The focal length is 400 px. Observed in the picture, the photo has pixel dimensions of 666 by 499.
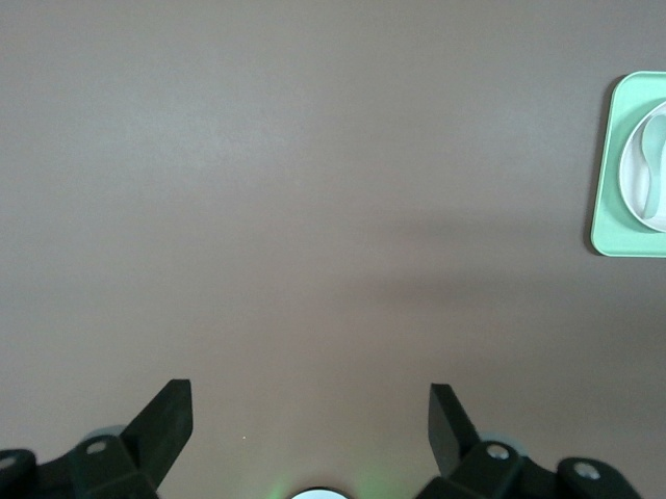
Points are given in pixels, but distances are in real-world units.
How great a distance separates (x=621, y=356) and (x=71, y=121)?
3.029 feet

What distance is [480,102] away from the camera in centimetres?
57.8

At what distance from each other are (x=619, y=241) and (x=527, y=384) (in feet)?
0.880

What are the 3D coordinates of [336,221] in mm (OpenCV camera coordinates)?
(1, -48, 606)

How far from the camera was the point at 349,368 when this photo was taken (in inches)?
25.55

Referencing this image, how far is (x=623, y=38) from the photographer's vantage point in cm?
56.7

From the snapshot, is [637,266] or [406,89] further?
[637,266]

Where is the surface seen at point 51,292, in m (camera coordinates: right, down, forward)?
(-0.439, 0.060, 0.615)

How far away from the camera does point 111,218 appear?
23.51 inches

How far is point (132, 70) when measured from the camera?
1.835ft

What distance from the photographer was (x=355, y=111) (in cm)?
57.7

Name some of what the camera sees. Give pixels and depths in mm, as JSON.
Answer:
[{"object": "plate", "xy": [637, 192], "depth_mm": 602}]

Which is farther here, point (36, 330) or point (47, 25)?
point (36, 330)

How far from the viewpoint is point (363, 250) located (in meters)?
0.614

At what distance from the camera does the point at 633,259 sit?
0.627 m

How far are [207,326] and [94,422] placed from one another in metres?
0.256

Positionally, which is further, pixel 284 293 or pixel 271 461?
pixel 271 461

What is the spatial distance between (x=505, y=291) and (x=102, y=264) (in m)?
0.623
